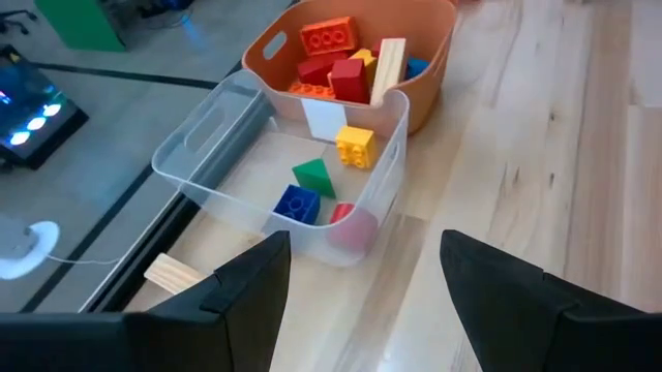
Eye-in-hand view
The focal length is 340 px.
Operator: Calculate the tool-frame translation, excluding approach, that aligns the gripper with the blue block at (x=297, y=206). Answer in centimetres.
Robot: Left: 4.3cm and down: 6.1cm.
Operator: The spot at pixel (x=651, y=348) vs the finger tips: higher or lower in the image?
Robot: Lower.
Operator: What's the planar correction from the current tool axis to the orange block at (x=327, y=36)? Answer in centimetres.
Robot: Left: 1.9cm and up: 9.0cm.
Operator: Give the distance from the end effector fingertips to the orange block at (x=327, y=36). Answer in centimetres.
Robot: 34.7cm.
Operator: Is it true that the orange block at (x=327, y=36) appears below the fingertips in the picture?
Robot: No.
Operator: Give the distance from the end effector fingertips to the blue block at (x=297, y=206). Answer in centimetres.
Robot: 19.3cm.
